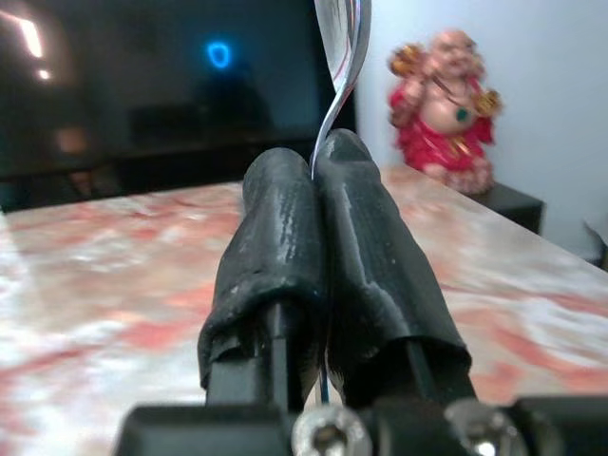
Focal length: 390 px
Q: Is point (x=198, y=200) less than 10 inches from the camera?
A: No.
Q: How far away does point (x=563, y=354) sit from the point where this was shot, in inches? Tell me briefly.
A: Measured from the camera, point (x=563, y=354) is 11.8 inches away.
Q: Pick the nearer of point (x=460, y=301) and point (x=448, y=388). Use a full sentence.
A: Weighing point (x=460, y=301) against point (x=448, y=388) for camera distance, the nearer is point (x=448, y=388).
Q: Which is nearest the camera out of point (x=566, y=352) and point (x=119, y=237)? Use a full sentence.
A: In this photo, of point (x=566, y=352) and point (x=119, y=237), the one closer to the camera is point (x=566, y=352).
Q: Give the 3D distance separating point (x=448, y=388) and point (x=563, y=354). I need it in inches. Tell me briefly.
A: The 3D distance between point (x=448, y=388) and point (x=563, y=354) comes to 11.8 inches.
